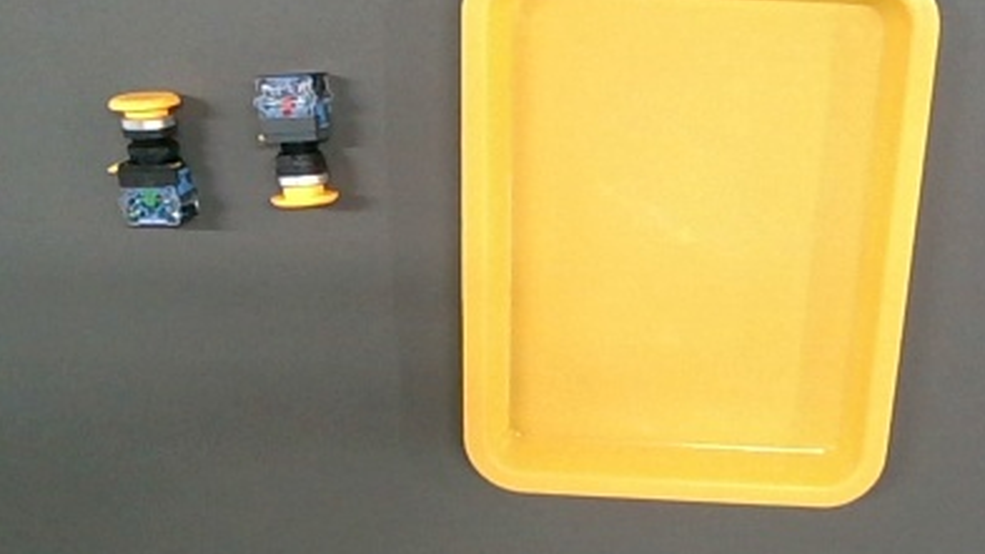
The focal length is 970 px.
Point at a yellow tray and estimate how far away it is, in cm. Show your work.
Position in the image: (695, 136)
Opposite edges: (464, 217), (913, 237)
Apparent size = √((913 - 464)² + (237 - 217)²) = 449 px
Physical size ≈ 26.3 cm
Distance from the camera = focal length · physical size / apparent size = 970 · 26.3 / 449 = 56.8 cm
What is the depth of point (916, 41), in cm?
53.6
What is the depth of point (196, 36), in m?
0.582
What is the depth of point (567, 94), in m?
0.578
